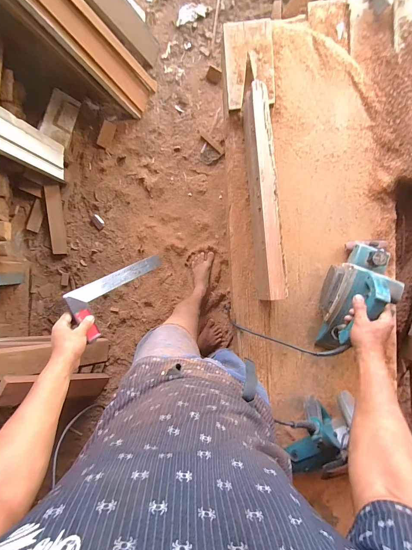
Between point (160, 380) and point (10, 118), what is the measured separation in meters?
1.17

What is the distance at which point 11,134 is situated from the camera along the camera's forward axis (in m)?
1.10

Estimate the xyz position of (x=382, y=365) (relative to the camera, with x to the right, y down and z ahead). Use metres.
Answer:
(0.321, 0.172, 0.503)

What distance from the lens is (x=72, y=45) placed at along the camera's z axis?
43.37 inches

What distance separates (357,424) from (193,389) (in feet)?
0.96

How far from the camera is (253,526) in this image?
0.646 feet

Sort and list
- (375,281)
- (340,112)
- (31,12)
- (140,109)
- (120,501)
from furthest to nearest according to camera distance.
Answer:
(140,109), (31,12), (340,112), (375,281), (120,501)

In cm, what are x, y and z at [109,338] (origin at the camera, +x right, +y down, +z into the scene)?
(-50.4, 34.2, 136.7)

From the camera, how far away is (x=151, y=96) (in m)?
1.40

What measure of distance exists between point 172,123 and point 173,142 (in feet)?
0.28

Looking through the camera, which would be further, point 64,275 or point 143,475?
point 64,275

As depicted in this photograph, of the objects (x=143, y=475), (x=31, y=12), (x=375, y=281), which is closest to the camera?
(x=143, y=475)

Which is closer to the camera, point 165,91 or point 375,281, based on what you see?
point 375,281

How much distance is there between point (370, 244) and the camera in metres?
0.73

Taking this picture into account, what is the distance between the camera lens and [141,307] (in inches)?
54.24

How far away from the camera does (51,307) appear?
1428 millimetres

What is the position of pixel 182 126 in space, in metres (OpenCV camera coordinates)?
(-0.119, -0.681, 1.411)

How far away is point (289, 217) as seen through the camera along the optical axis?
0.76m

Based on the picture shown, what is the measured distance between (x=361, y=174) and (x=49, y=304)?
1.45m

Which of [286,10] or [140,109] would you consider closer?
[286,10]

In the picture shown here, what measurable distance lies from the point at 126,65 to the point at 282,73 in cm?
82.0

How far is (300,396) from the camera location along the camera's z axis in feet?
2.32

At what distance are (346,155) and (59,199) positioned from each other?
49.65 inches
